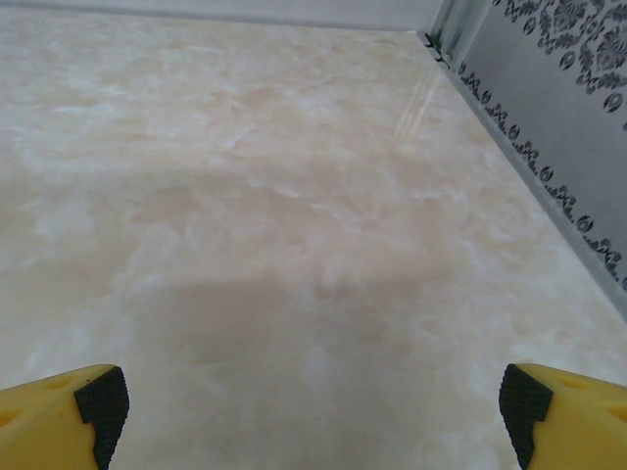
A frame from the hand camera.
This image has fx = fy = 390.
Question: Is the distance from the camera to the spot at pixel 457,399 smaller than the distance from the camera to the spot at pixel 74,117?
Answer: yes

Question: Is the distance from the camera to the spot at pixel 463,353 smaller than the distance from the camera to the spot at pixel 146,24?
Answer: yes

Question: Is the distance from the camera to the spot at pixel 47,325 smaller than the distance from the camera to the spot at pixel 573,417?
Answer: no

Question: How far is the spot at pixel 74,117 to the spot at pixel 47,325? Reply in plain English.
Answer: In the real scene, the spot at pixel 74,117 and the spot at pixel 47,325 are separated by 0.146 meters, point to point.

